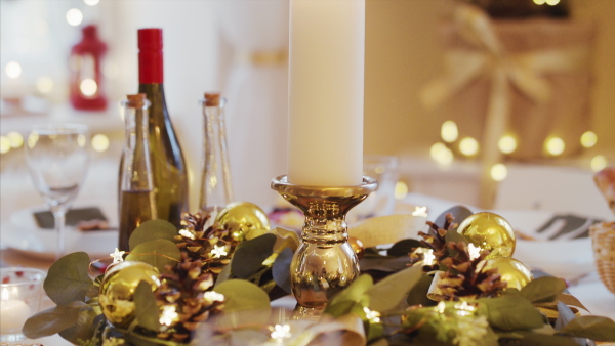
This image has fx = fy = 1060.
- Does a 4.3 cm opening suffice to grasp the wine glass at 57,168 across its width?
A. Yes
B. No
- B.
- how long is the wine glass at 57,168
A. 18 cm
B. 9 cm
C. 35 cm
- A.
- Can you estimate how wide the red lantern at 87,72 actually is?
A. 16 cm
B. 9 cm
- B.
- i need the depth for the red lantern at 87,72
A. 318 cm
B. 163 cm
- A.
